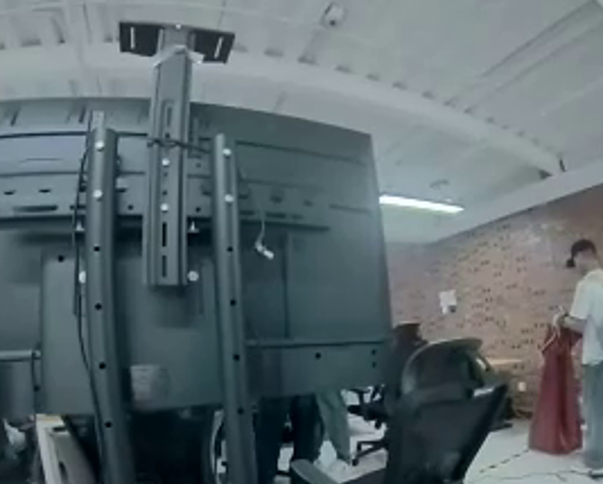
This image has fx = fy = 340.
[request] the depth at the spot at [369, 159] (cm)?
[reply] Roughly 91.9cm.
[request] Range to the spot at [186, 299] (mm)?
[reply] Roughly 592mm.
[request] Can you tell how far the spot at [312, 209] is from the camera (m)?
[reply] Roughly 0.706m.
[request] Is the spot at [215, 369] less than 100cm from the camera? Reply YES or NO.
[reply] YES.
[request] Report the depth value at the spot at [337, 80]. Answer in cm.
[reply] Roughly 229.8cm.
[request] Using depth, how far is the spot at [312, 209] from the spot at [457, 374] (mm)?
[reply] Roughly 578mm.
